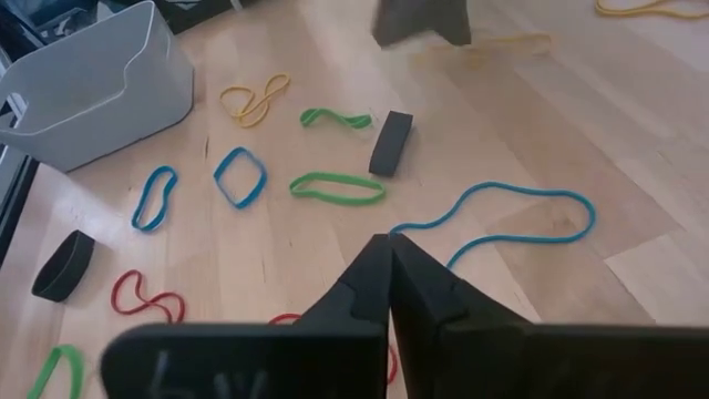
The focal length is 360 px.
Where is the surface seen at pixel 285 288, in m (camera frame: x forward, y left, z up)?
(0.249, 0.046, -0.063)

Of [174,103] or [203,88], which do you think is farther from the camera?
[203,88]

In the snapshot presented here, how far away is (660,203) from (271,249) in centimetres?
25.2

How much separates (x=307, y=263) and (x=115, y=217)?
216 mm

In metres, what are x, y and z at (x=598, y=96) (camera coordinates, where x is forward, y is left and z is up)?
(0.265, -0.182, 0.075)

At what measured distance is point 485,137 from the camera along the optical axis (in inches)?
10.73

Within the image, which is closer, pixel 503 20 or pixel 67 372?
pixel 67 372

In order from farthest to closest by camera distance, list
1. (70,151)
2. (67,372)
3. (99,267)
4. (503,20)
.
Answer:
(70,151) > (503,20) > (99,267) > (67,372)

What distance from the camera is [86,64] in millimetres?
445

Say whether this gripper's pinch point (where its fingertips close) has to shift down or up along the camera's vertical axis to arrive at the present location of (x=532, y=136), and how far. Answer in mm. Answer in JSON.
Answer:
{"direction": "up", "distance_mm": 63}

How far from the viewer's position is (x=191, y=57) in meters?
0.488

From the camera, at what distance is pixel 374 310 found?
64mm

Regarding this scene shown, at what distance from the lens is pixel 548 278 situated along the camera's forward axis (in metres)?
0.205

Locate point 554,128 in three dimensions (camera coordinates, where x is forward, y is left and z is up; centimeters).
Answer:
(26.0, -14.7, 5.1)

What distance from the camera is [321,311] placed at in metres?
0.063

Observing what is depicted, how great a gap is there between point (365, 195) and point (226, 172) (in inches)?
5.61

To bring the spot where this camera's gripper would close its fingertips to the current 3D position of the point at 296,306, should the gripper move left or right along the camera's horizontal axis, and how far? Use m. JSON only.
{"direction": "left", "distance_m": 0.048}

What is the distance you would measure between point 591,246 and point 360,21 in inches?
13.28

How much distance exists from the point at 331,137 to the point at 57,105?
38.7cm

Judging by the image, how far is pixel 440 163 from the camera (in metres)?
0.271

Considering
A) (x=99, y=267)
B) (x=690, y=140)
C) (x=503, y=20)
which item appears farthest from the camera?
(x=503, y=20)

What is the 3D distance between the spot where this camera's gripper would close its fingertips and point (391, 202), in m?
0.157

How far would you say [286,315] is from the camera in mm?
238

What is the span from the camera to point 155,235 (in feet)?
1.032

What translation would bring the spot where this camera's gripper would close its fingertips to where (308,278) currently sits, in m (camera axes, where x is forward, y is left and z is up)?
(0.140, 0.041, -0.037)

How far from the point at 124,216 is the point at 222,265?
0.138 metres

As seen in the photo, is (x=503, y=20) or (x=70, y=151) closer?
(x=503, y=20)
